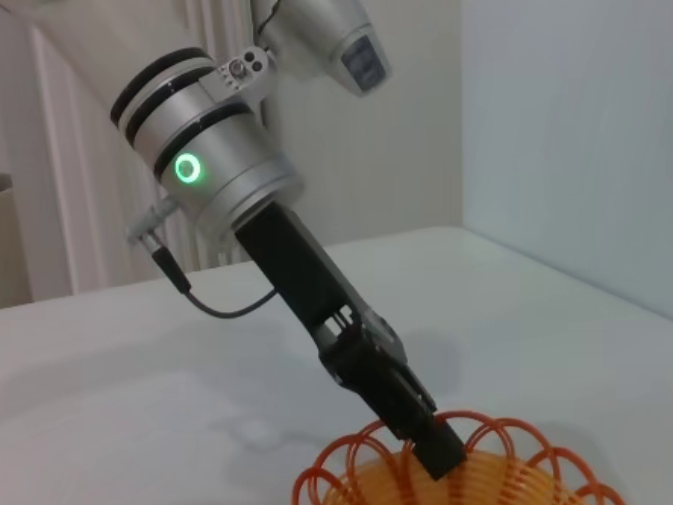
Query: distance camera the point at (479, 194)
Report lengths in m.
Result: 0.841 m
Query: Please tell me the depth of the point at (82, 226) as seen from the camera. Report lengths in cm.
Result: 180.6 cm
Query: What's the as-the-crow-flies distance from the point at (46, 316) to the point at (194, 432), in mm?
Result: 256 mm
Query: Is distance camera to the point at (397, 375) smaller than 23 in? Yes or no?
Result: yes
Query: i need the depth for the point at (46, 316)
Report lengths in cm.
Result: 72.8 cm
